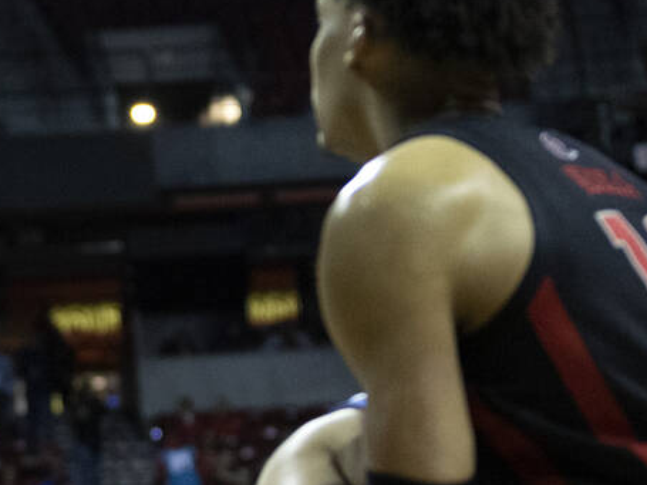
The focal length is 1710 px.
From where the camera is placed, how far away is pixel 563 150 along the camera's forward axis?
2289 millimetres

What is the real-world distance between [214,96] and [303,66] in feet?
4.44

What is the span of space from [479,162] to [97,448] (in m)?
18.2

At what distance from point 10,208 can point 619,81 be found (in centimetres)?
825

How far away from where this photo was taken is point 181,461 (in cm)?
1821

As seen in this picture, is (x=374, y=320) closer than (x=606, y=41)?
Yes

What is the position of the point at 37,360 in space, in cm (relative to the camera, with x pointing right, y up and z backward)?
(-349, -144, -2074)

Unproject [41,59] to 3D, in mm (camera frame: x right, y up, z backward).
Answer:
(-3959, 2589, -24023)

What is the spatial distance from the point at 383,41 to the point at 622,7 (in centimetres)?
2284

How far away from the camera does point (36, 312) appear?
25317 millimetres

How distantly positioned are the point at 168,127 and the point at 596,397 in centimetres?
2009

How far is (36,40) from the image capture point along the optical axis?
24338 millimetres

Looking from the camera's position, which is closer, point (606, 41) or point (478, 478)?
point (478, 478)

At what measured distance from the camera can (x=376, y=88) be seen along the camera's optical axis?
228cm

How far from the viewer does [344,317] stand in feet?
6.60

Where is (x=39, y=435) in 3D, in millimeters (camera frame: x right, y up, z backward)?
(-3355, -2284, -20008)

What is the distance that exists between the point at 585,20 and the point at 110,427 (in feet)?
28.3

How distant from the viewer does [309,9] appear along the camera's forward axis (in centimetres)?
2472

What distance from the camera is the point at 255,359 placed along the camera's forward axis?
22588 mm

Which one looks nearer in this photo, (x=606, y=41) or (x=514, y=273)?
(x=514, y=273)

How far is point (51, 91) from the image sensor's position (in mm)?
23270
